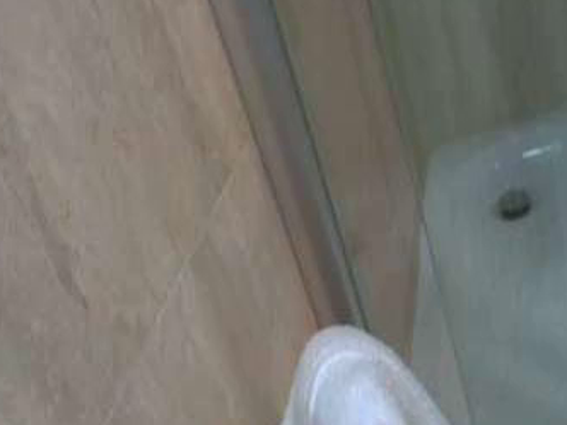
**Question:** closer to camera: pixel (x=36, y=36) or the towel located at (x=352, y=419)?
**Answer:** towel located at (x=352, y=419)

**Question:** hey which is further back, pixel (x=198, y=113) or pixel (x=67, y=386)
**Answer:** pixel (x=198, y=113)

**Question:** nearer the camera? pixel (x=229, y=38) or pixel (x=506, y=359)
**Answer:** pixel (x=229, y=38)

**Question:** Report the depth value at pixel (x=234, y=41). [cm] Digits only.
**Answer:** 47.3

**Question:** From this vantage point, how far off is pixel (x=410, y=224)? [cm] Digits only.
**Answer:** 53.9

